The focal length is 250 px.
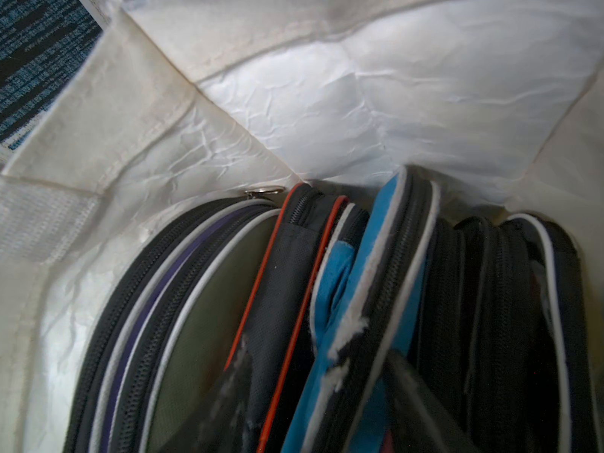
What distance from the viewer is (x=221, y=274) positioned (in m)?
0.137

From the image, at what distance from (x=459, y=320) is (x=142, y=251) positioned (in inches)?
6.35

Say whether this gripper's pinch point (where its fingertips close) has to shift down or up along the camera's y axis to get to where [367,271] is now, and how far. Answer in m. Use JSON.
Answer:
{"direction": "up", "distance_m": 0.031}

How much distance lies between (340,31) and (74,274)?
156 mm

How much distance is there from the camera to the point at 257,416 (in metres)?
0.123

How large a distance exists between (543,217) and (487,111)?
2.90 inches

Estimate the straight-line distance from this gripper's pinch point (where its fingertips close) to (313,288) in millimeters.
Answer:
48

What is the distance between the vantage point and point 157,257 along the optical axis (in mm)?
130

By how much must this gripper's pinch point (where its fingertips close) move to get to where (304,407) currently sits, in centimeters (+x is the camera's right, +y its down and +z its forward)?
(-0.6, 2.1, 1.3)

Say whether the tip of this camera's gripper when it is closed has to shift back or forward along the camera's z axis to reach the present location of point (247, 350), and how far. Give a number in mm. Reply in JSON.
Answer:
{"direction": "forward", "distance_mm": 40}

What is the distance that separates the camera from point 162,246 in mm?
132

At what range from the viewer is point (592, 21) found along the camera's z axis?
0.190 feet

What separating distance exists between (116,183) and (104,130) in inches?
1.40

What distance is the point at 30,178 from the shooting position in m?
0.097

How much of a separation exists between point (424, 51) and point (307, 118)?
5.8cm

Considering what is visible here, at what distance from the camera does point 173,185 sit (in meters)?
0.145

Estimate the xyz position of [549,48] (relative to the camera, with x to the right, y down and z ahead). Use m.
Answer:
(0.071, -0.047, 0.067)

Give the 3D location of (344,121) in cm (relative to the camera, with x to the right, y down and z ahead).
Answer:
(2.1, -4.7, 12.2)

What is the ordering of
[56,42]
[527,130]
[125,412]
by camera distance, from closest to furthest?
[527,130]
[125,412]
[56,42]

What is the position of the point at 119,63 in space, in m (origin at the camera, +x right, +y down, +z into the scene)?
(-0.062, -0.052, 0.091)

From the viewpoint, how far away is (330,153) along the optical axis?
0.147 meters

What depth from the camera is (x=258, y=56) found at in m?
0.091

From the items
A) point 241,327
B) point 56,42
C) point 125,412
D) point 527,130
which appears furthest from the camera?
point 56,42

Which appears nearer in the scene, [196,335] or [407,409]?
[407,409]

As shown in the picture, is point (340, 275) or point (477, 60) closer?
point (477, 60)

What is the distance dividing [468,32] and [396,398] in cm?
10.4
